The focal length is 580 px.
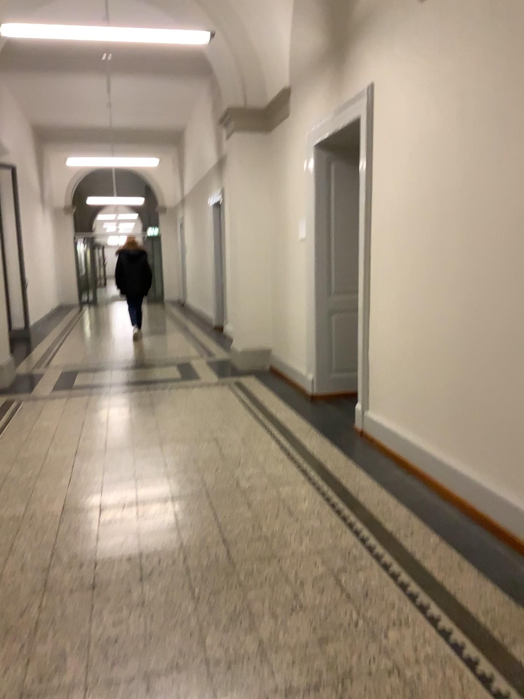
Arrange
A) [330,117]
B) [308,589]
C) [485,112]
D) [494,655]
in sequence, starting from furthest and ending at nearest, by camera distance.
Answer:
[330,117]
[485,112]
[308,589]
[494,655]

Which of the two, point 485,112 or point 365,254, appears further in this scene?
point 365,254

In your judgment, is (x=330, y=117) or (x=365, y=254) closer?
(x=365, y=254)

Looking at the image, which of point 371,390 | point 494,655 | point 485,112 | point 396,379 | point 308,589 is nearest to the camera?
point 494,655

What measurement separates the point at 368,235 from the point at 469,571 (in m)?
2.26

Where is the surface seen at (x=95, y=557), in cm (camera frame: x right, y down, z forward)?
(-76, 99, 267)

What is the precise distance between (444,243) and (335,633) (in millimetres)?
2060

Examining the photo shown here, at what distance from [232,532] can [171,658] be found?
0.91 m

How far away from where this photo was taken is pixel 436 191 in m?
3.22

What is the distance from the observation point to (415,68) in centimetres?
342

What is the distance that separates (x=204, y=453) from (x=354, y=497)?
1183 mm

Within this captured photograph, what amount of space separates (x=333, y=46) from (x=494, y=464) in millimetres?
3669

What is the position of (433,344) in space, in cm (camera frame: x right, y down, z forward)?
(99, 1, 331)

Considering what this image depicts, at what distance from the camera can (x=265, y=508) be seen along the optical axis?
3137mm

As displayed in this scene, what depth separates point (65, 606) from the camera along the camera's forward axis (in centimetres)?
231

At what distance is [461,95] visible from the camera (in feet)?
9.75

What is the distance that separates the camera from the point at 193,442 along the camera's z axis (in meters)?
4.17

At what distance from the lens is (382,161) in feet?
12.6

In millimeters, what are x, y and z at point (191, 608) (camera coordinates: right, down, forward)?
(-272, 1041, 2266)

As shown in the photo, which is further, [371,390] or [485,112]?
[371,390]

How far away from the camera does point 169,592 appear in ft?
7.82

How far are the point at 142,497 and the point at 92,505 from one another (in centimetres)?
27

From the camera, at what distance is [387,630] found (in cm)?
208
